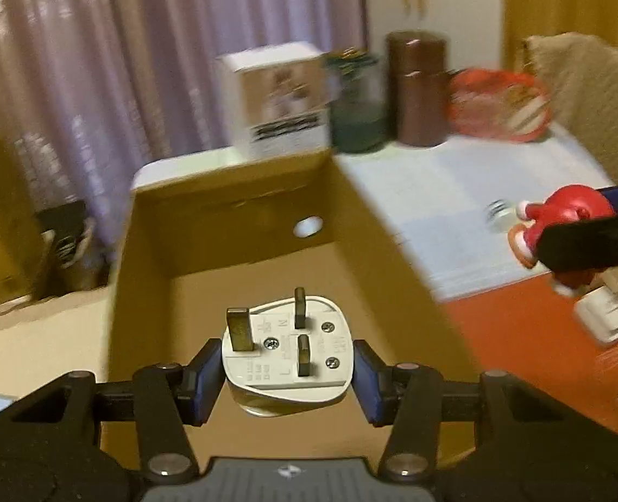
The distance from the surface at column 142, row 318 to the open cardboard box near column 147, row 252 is 9.4 cm.
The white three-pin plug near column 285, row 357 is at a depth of 13.8 cm.
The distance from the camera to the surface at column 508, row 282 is 42.6 cm.
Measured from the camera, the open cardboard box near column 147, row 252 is 39.2 cm away.
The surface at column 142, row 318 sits 32.2 cm from the camera.
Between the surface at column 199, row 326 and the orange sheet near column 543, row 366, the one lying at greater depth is the surface at column 199, row 326.
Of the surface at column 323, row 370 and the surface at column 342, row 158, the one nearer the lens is the surface at column 323, row 370.
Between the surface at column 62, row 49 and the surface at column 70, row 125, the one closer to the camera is the surface at column 62, row 49.
